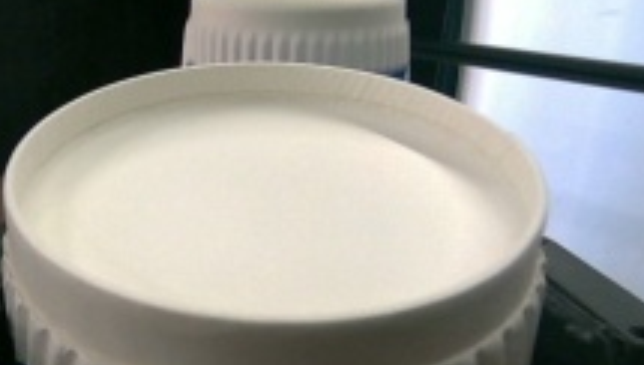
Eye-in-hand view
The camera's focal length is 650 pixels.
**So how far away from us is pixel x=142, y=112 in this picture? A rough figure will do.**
9 centimetres

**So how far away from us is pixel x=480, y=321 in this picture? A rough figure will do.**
7 centimetres

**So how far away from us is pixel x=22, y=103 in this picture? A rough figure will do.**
124 centimetres

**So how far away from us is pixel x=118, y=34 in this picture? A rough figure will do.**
134 centimetres

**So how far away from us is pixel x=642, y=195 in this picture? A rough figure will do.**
172 centimetres

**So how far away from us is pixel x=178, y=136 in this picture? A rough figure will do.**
9 centimetres

